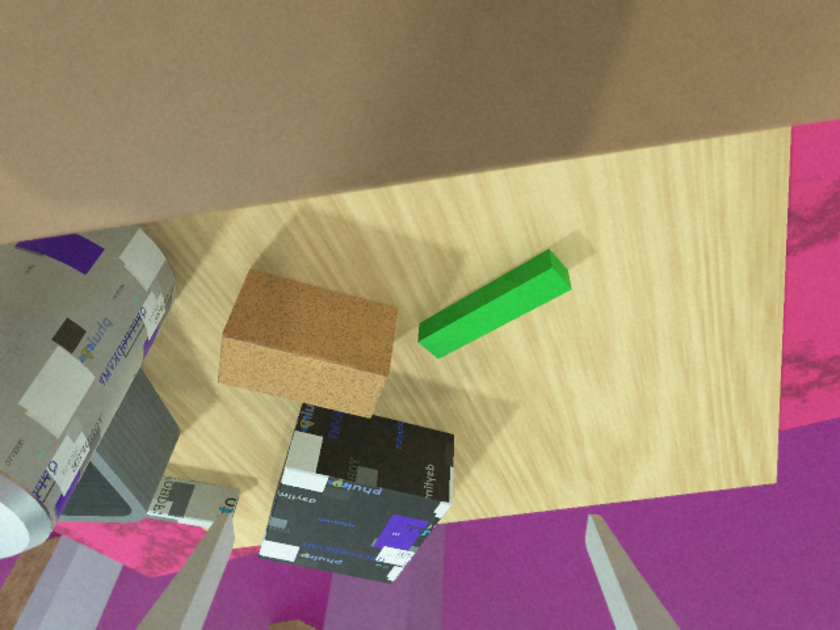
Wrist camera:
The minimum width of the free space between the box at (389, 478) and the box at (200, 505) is 2.2 centimeters.
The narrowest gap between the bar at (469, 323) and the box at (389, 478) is 6.5 centimeters.
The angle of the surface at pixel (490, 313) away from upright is 90°.
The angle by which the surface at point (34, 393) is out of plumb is 0°.
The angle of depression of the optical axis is 46°.
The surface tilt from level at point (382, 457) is 90°.
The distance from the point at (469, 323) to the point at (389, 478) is 9.3 centimeters.
